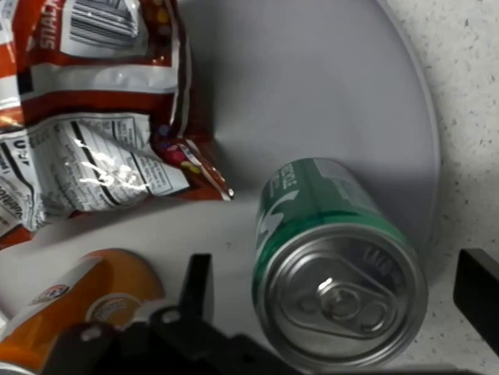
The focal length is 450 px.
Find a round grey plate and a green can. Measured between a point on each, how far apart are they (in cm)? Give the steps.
Round grey plate: at (310, 75), depth ≈ 22.1 cm
Green can: at (340, 287), depth ≈ 14.9 cm
Difference across the image ≈ 9.3 cm
Depth difference = 22.1 - 14.9 = 7.2 cm
Total distance = √(difference across the image² + depth difference²) = √(9.3² + 7.2²) = 11.8 cm
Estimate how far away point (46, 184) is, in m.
0.190
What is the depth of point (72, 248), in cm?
26.2
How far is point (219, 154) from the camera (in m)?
0.238
